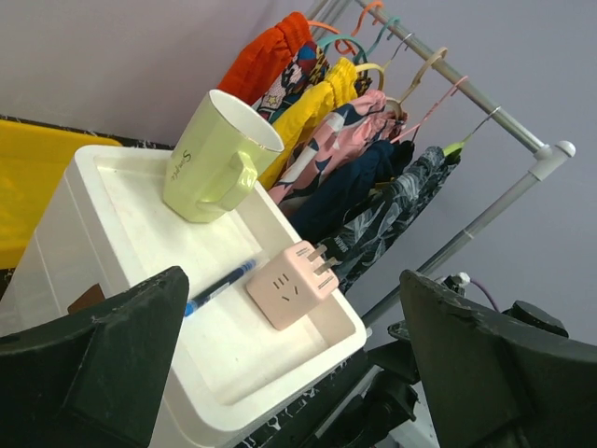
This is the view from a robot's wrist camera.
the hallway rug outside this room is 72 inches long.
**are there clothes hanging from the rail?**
yes, there are

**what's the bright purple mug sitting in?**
the mug is actually pale green, and it's sitting in a white tray.

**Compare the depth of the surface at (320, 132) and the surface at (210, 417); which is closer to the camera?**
The surface at (210, 417).

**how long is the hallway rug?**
the hallway rug is 72 inches long.

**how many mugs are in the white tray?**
just one

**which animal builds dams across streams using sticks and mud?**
beavers build dams out of sticks and mud.

